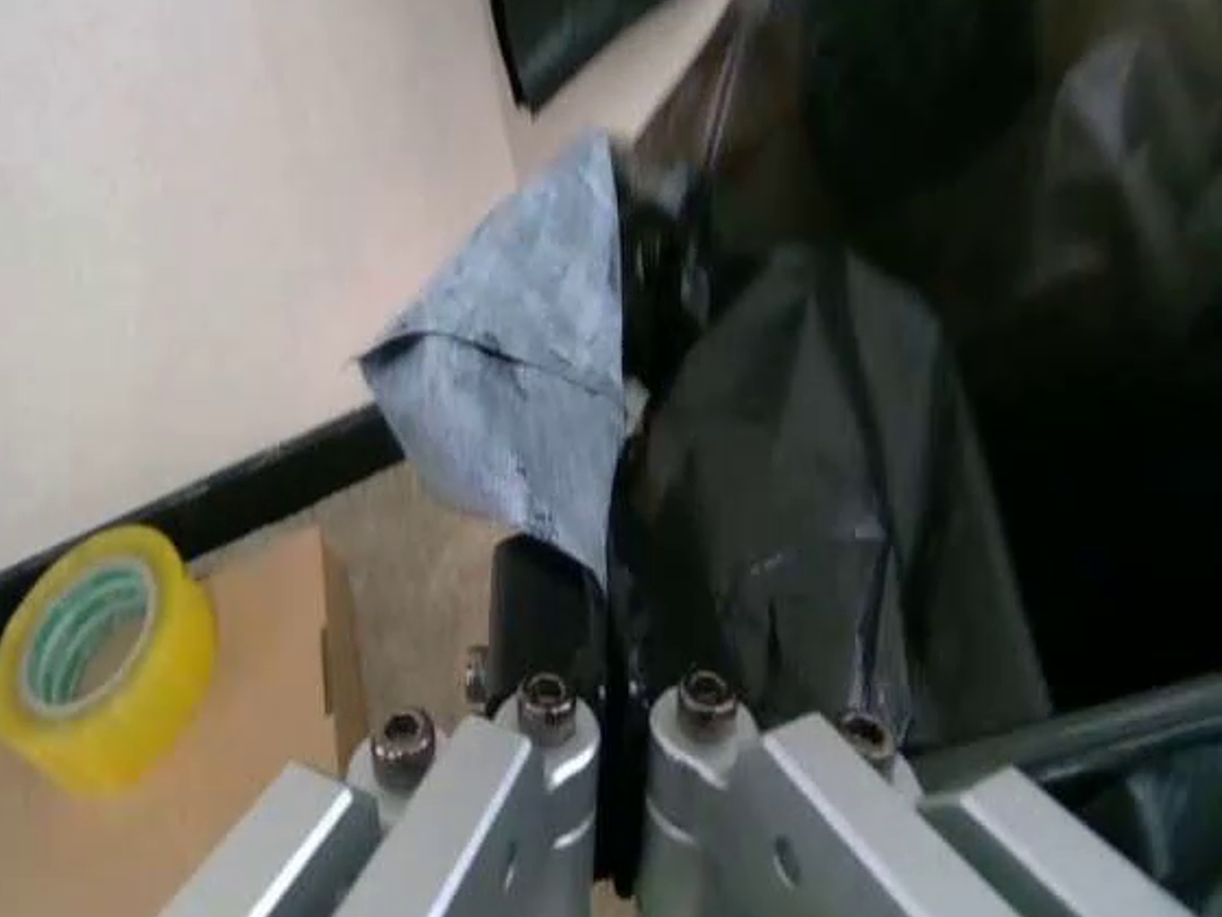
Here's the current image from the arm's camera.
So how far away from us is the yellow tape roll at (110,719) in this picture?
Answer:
The yellow tape roll at (110,719) sits about 39.5 cm away.
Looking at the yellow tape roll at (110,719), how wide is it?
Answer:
About 12.5 cm.
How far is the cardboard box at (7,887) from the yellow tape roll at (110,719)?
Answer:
The distance is about 9.2 cm.
